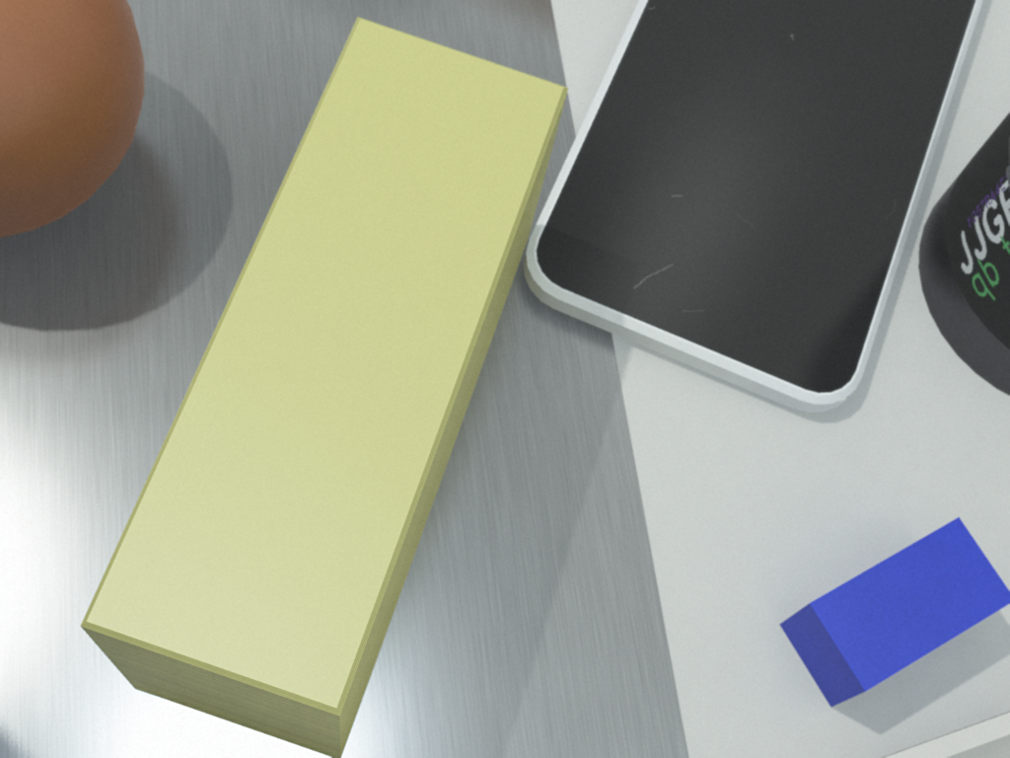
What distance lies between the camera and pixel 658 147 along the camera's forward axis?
0.303m

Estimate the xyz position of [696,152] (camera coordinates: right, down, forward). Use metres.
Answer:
(0.044, -0.051, 0.303)

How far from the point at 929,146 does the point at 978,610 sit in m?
0.113

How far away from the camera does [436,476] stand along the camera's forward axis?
9.72 inches

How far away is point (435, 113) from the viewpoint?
240 millimetres

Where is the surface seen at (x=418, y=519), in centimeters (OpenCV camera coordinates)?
(-1.5, 2.5, 23.6)

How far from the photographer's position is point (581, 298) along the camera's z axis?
286 millimetres

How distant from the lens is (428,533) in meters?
0.271

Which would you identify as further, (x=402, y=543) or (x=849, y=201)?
(x=849, y=201)

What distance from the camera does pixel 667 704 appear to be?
0.864 feet

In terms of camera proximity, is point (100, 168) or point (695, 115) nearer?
point (100, 168)

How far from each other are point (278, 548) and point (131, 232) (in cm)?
11.1

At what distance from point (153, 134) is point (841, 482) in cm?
17.0

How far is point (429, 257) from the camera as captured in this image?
0.229 m

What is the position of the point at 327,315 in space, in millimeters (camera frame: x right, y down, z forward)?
(-29, -11, 223)

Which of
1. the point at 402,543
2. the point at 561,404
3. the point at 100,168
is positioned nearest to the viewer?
the point at 402,543

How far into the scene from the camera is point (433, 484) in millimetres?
246

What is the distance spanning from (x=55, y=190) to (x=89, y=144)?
1.1cm

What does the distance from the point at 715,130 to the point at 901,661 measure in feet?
0.412

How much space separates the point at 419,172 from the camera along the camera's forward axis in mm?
235

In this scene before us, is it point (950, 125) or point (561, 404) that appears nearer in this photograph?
point (561, 404)

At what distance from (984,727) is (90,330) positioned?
0.195 m

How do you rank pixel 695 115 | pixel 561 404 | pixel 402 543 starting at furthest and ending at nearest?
pixel 695 115, pixel 561 404, pixel 402 543
